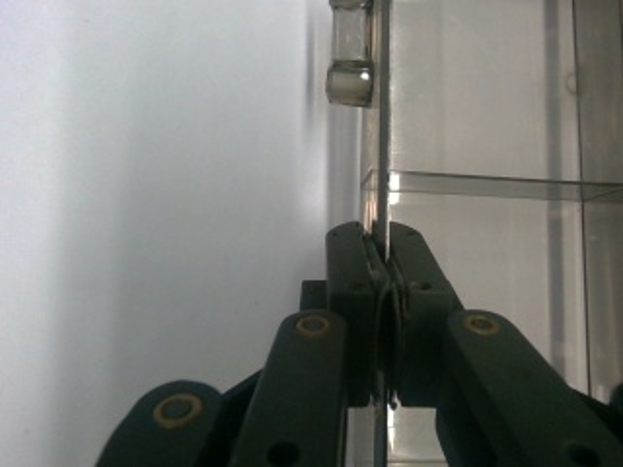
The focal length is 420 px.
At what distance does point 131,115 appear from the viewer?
13.1 cm

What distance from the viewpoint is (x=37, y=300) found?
0.417ft

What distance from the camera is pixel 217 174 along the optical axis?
0.130 m

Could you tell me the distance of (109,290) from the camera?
0.417 ft

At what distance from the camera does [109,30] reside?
13.3 cm

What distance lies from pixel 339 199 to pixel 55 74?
9.4cm

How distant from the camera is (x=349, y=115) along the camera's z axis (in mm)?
130

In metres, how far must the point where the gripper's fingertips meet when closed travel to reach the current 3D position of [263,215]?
0.036

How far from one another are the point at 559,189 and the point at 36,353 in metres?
0.158

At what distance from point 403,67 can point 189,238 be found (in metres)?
0.085

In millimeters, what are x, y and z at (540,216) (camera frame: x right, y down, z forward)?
(64, -5, 115)

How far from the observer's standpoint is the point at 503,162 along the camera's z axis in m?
0.118

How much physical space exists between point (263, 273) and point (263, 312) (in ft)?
0.038

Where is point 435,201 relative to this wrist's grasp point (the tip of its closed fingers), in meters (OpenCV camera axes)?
(0.019, -0.015, 0.004)

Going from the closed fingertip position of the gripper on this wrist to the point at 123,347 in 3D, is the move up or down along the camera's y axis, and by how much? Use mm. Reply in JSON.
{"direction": "down", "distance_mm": 27}

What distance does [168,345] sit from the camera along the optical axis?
126 millimetres

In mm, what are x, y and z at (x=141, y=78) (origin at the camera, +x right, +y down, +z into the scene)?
(-52, -47, 132)

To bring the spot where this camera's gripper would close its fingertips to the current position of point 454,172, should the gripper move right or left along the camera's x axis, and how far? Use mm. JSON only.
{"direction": "right", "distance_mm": 25}

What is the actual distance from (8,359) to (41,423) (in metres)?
0.021

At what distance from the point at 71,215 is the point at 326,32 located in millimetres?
96

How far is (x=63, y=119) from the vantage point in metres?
0.131

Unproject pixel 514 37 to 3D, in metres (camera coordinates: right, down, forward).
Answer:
(0.066, -0.063, 0.133)
